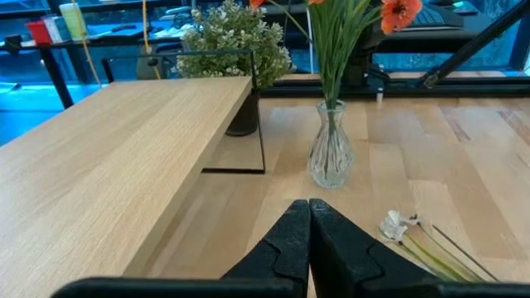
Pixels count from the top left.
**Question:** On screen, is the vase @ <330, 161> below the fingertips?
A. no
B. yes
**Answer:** A

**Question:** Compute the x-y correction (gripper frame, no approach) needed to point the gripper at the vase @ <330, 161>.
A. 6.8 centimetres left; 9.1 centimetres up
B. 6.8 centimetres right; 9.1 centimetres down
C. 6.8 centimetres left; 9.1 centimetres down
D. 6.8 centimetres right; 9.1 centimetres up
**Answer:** B

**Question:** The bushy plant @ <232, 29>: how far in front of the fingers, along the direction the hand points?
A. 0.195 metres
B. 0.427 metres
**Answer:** B

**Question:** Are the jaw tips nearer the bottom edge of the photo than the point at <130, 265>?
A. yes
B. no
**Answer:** B

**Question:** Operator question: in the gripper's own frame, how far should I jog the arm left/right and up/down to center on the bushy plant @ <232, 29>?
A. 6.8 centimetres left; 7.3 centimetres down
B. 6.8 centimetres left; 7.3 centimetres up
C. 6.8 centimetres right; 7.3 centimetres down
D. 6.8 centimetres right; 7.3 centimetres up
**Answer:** B

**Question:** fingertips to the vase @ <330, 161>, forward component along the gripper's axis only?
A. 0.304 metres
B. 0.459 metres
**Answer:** A

